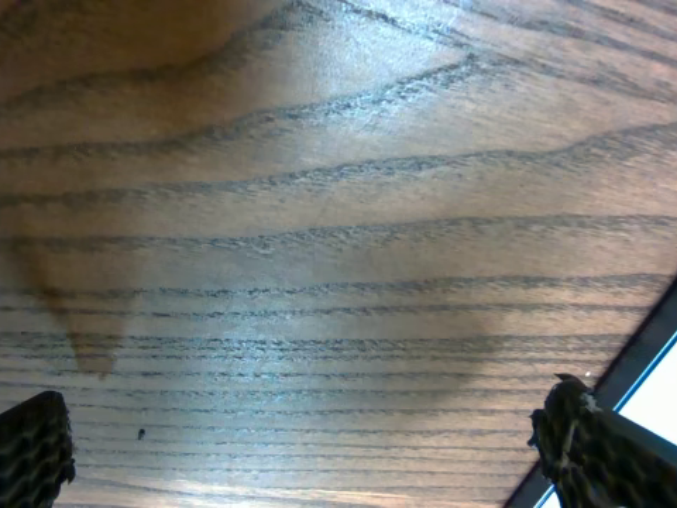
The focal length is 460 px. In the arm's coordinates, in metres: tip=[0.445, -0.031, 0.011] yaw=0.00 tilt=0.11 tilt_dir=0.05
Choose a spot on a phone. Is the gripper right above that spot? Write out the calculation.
Phone: at (669, 385)
Spot straight below the gripper: (281, 362)
Gap right in the picture ≈ 0.106 m
Gap up in the picture ≈ -0.013 m
Picture right, in the arm's axes = (cos(yaw), sin(yaw)) = (cos(0.00), sin(0.00)) = (1.000, 0.000)
Picture up, in the arm's axes = (-sin(yaw), cos(yaw)) = (0.000, 1.000)
Move = gap right × picture right + gap up × picture up = 0.106 × (1.000, 0.000) + (-0.013) × (0.000, 1.000) = (0.106, -0.013) m
Target = tip + move = (0.445, -0.031) + (0.106, -0.013) = (0.551, -0.044) m
Length of the move = √(0.106² + (-0.013)²) = 0.107 m
Lined up (within 0.02 m)? 0.107 ≥ 0.02, so no
